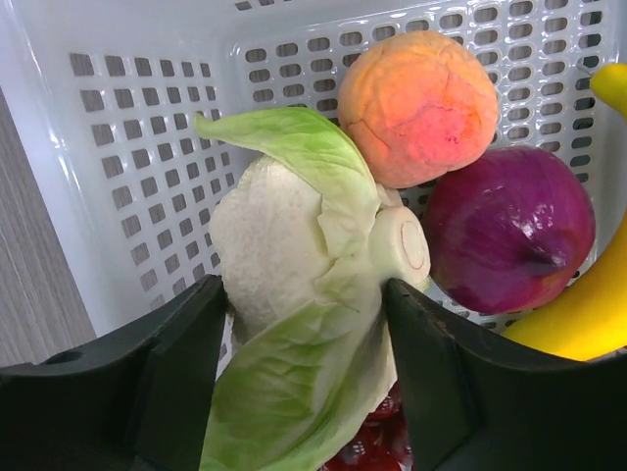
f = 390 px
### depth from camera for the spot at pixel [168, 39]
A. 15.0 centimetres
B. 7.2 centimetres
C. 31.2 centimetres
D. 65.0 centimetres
A.

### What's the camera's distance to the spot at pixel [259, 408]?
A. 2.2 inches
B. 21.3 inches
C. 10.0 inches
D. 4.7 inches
D.

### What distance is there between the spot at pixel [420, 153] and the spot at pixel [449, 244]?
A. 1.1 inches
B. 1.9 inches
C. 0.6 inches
B.

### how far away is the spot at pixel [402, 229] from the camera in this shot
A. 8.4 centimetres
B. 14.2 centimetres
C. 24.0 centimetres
B.

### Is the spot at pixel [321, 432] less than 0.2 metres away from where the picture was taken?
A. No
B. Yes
B.

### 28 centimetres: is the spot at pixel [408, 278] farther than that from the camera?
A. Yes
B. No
B.

